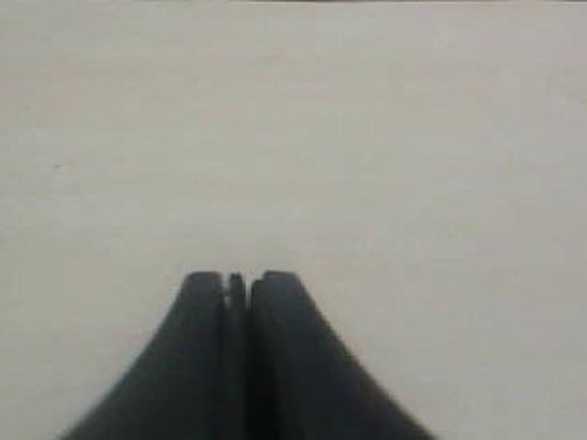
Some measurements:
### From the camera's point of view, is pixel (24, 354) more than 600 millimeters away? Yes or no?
No

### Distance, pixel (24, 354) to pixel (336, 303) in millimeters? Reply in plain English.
Pixel (24, 354) and pixel (336, 303) are 131 millimeters apart.

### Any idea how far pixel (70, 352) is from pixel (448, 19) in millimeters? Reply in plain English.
The segment joining pixel (70, 352) and pixel (448, 19) has a length of 362 millimeters.

